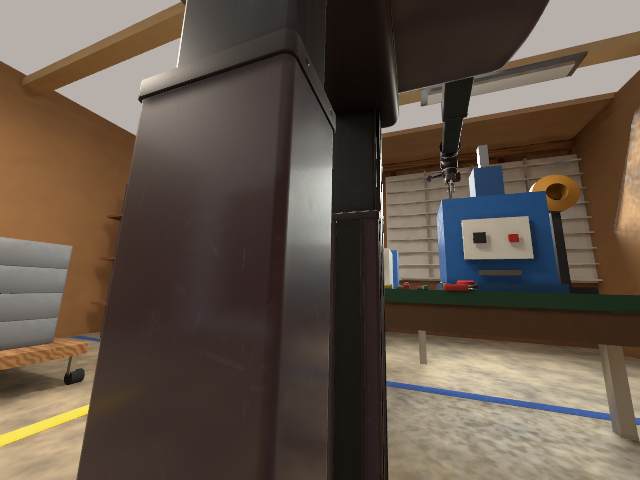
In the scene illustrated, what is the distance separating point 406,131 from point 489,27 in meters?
4.300

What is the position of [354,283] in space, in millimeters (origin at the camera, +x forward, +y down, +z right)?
(453, 78, 62)

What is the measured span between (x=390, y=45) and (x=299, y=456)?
503 mm

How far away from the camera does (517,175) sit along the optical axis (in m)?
4.433

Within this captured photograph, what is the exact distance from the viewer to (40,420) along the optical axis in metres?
1.431

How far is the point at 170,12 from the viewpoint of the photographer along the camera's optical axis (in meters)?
2.386

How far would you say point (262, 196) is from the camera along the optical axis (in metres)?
0.127

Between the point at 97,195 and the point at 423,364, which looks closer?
the point at 423,364

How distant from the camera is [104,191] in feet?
13.479

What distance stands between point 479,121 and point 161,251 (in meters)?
4.918

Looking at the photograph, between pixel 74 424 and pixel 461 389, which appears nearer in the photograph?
pixel 74 424

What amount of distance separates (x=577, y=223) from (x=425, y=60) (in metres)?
5.254

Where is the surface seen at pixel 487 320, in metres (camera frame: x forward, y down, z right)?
(1.060, 0.336, 0.699)

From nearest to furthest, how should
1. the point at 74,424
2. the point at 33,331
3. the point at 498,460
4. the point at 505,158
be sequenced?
the point at 498,460 < the point at 74,424 < the point at 33,331 < the point at 505,158

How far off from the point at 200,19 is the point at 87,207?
16.666 feet

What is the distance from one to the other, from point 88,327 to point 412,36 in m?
5.265

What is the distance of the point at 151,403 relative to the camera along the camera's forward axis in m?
0.127

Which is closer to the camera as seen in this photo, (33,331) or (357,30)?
(357,30)

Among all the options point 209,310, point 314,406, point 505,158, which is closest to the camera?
point 209,310

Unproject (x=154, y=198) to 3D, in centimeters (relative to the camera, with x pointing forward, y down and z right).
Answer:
(15.4, -2.5, -10.0)

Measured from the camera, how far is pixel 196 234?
0.450 feet

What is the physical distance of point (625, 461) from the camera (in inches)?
47.68

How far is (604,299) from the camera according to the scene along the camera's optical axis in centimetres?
93.9
